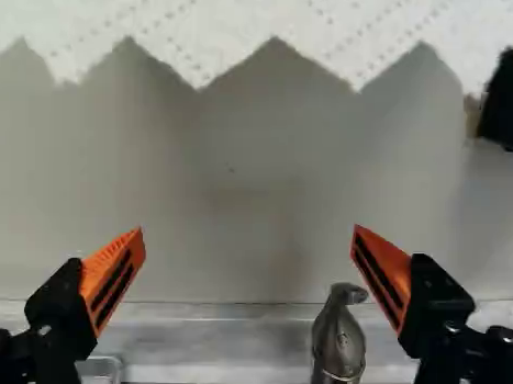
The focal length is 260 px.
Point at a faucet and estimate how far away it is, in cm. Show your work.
Location: (338, 337)
Edge pixels: (312, 352), (364, 359)
Size in the image = √((364 - 312)² + (359 - 352)²) = 52 px
Physical size ≈ 4.4 cm
Depth = focal length · physical size / size in the image = 260 · 4.4 / 52 = 22.0 cm
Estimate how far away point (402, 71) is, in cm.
23.8
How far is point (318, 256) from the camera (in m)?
0.330
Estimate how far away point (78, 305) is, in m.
0.113
